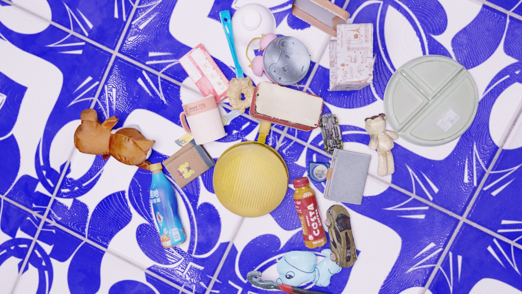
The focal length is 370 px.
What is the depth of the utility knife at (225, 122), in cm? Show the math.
Opposite edges: (178, 145), (240, 113)
True span across the view ≈ 18.4 cm
Span in the image = √((240 − 178)² + (145 − 113)²) = 70 px
Distance = focal length × true span ÷ span in the image = 370 × 18.4 ÷ 70 = 97.3 cm
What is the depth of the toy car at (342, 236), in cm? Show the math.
Opposite edges: (335, 204), (346, 267)
True span across the view ≈ 16.1 cm
Span in the image = √((346 − 335)² + (267 − 204)²) = 64 px
Distance = focal length × true span ÷ span in the image = 370 × 16.1 ÷ 64 = 93.1 cm
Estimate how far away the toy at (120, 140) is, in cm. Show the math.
Opposite edges: (76, 128), (150, 149)
True span across the view ≈ 19.8 cm
Span in the image = √((150 − 76)² + (149 − 128)²) = 77 px
Distance = focal length × true span ÷ span in the image = 370 × 19.8 ÷ 77 = 95.1 cm
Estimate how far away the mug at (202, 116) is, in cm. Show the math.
Opposite edges: (194, 100), (209, 142)
True span across the view ≈ 11.1 cm
Span in the image = √((209 − 194)² + (142 − 100)²) = 45 px
Distance = focal length × true span ÷ span in the image = 370 × 11.1 ÷ 45 = 91.3 cm
